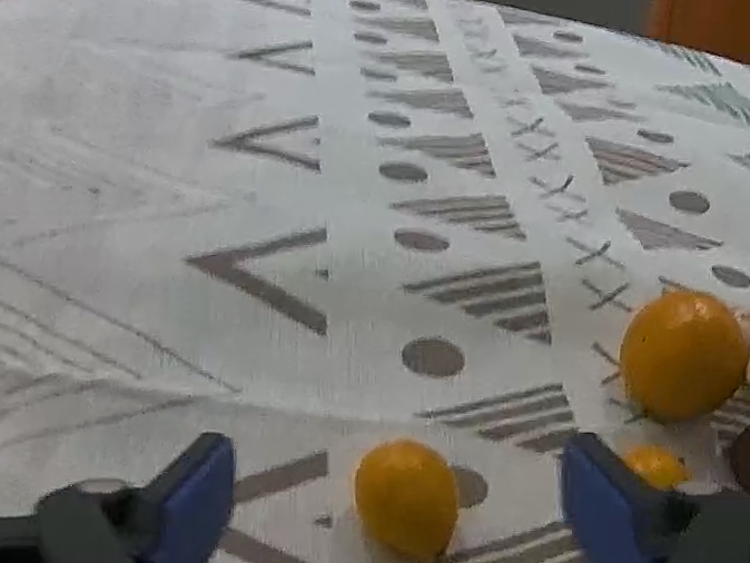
The distance between the lens and the small orange citrus fruit at pixel (408, 502) is 182 mm.
From the image, the width of the small orange citrus fruit at pixel (408, 502) is estimated at 26 mm.
